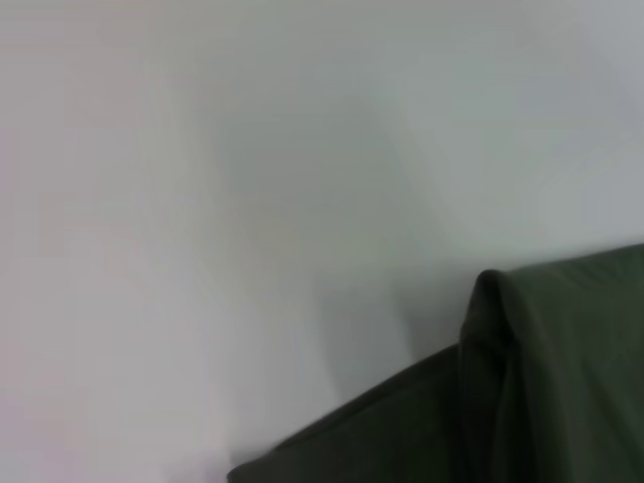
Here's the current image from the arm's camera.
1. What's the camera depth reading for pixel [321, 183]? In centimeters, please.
28.4
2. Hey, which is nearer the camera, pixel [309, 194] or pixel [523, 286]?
pixel [523, 286]
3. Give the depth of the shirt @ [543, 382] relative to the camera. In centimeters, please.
20.5
